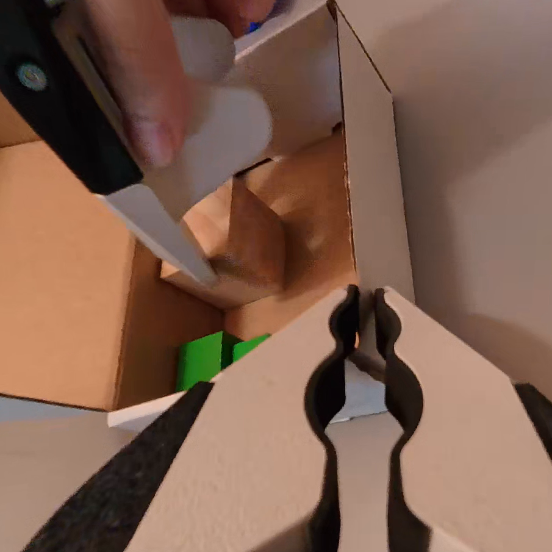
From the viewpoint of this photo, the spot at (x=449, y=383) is 9.0 centimetres away.
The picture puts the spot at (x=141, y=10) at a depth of 13.5 centimetres.
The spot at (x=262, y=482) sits 7.4 centimetres from the camera.
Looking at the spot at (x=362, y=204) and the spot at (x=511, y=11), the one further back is the spot at (x=511, y=11).
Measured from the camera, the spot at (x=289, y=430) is 8.3 centimetres away.
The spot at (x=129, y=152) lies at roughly 15.6 centimetres from the camera.
